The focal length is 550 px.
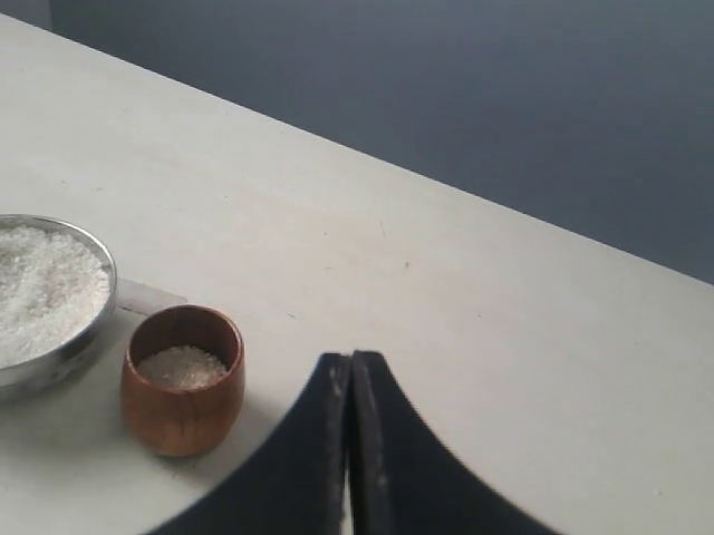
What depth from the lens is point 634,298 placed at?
0.596 meters

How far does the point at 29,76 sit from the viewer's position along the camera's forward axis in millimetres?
667

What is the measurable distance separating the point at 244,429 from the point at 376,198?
1.071 ft

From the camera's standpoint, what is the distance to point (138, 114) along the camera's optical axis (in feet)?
2.151

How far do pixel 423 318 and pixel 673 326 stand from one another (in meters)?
0.276

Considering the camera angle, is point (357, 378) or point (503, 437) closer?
point (357, 378)

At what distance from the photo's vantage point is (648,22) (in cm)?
76.4

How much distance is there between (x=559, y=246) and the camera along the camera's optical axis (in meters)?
0.640

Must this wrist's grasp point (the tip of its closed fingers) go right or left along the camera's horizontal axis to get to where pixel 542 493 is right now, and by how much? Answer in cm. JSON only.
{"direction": "right", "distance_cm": 13.3}

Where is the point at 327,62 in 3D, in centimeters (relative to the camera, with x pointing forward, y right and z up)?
(96.9, -4.9, 32.0)

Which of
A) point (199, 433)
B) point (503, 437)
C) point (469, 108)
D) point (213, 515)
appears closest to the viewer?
point (213, 515)

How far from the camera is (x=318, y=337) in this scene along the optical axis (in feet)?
1.498

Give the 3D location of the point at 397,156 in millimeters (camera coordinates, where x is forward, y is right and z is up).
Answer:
(1024, 79, 165)

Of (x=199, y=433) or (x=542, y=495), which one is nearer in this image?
(x=199, y=433)

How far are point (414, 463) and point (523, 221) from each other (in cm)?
62.4

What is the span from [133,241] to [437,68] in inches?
23.67

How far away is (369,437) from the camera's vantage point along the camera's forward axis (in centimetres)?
8.3

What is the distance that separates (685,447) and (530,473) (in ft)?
0.496

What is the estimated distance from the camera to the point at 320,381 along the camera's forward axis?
0.100 metres

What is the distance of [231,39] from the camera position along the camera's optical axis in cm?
101.8

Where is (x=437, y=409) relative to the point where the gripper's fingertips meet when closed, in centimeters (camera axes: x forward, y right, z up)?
(30.8, 6.4, -9.6)

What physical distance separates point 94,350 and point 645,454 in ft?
1.408

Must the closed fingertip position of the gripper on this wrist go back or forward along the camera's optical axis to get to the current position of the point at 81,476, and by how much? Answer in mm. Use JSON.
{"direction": "forward", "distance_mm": 212}

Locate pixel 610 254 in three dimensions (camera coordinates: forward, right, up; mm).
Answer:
(652, 300, -11)

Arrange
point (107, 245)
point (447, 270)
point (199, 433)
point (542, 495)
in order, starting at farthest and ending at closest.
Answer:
point (447, 270)
point (107, 245)
point (542, 495)
point (199, 433)

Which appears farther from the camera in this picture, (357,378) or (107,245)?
(107,245)

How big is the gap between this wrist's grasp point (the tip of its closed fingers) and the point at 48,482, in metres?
0.294
